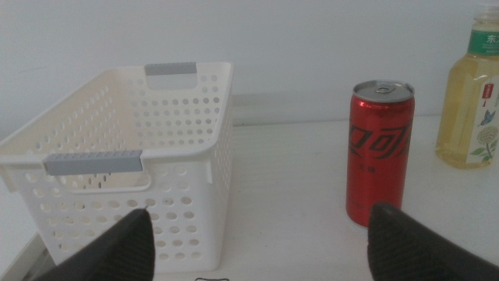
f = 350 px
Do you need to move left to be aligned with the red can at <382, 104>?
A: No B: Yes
A
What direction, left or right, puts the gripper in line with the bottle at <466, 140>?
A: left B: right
B
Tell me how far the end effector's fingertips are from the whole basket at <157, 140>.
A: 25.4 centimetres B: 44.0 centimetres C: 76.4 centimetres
B
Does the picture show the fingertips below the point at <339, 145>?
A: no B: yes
B
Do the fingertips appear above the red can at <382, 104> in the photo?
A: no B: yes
A
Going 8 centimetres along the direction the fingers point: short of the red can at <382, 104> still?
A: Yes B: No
A
